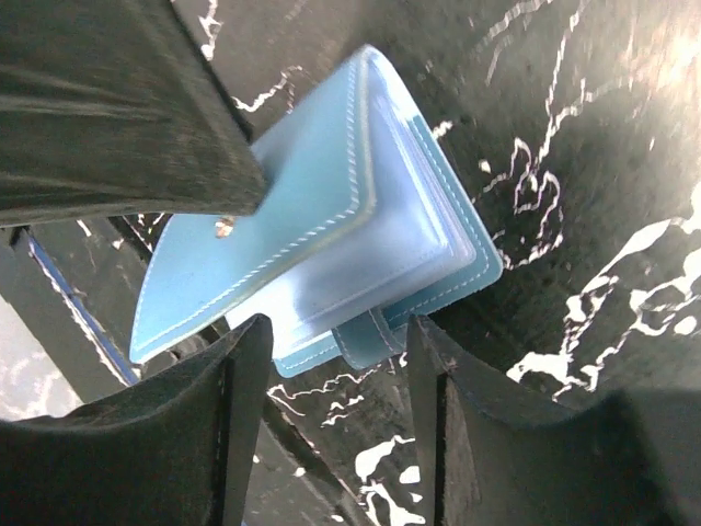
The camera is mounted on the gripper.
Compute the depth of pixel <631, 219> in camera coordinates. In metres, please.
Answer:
0.130 m
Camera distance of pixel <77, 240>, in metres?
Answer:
0.266 m
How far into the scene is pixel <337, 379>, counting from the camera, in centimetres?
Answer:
19.4 cm
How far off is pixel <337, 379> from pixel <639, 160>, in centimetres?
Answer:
13.1 cm
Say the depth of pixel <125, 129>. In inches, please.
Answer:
3.8 in
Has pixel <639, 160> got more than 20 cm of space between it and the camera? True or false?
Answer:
false
